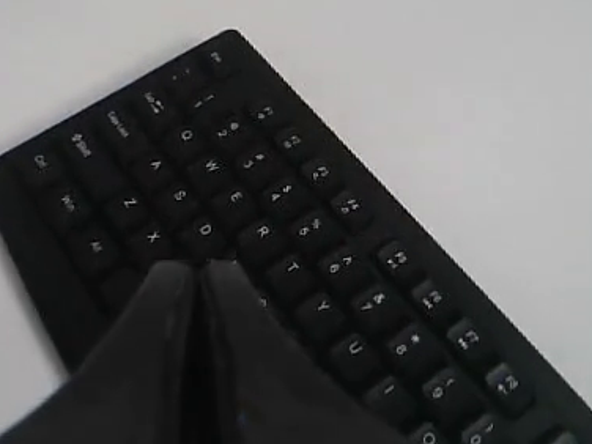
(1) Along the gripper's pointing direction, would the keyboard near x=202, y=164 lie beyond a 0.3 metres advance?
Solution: no
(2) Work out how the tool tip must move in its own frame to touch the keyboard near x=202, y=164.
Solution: right: 0.008 metres / down: 0.052 metres / forward: 0.207 metres
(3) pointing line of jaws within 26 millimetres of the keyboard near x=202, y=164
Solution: no
